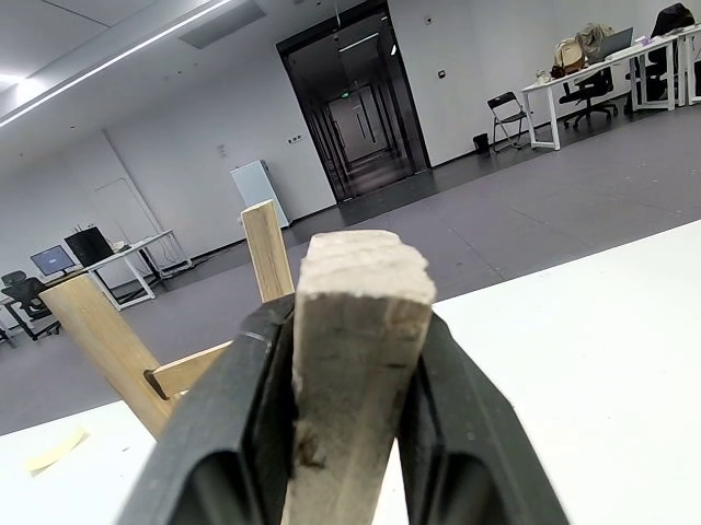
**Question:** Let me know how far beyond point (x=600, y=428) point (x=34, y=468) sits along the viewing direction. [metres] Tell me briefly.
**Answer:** 0.200 m more distance.

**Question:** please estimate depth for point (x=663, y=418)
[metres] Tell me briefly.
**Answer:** Approximately 0.218 m.

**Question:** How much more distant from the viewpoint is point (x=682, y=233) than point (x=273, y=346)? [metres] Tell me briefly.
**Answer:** About 0.316 m.

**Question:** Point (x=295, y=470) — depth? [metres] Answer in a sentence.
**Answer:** The camera is 0.075 m from point (x=295, y=470).

